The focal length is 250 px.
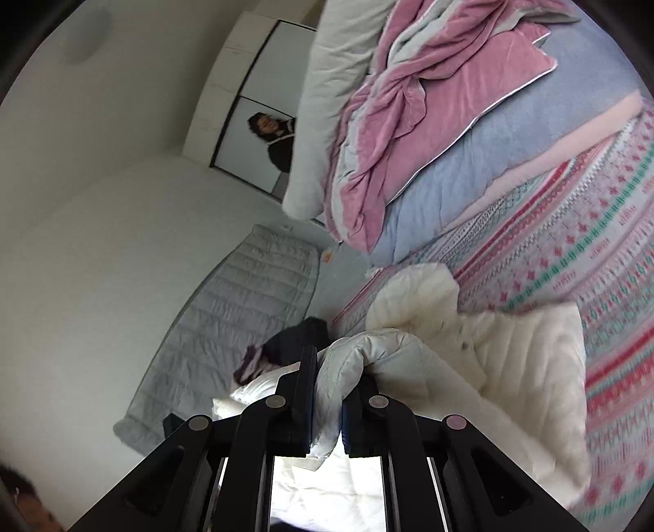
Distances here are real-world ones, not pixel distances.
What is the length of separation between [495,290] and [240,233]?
178.2 cm

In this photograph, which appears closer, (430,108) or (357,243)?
(430,108)

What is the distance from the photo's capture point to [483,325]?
0.314 m

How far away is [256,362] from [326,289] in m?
0.619

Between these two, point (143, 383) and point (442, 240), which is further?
point (143, 383)

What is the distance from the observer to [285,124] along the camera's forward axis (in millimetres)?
1614

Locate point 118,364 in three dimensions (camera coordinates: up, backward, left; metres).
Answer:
(-0.374, -0.837, 0.985)

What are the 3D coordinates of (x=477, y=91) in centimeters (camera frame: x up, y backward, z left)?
(27.7, -23.4, -21.4)

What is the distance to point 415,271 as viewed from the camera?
1.869 ft

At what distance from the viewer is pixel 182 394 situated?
0.893 meters

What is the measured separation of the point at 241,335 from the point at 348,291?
0.611m

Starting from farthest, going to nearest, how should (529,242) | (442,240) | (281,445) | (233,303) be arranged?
(233,303) → (442,240) → (529,242) → (281,445)

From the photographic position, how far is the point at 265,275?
5.184 ft

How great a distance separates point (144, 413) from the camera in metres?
0.758

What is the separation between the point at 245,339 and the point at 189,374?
0.344 meters

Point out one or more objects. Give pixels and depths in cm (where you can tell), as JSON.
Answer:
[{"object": "white quilted jacket", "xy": [482, 368], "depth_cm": 27.8}, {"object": "patterned bedspread", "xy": [592, 229]}]

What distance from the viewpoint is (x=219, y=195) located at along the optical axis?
2.045 m

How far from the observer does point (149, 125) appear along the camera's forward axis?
1564mm
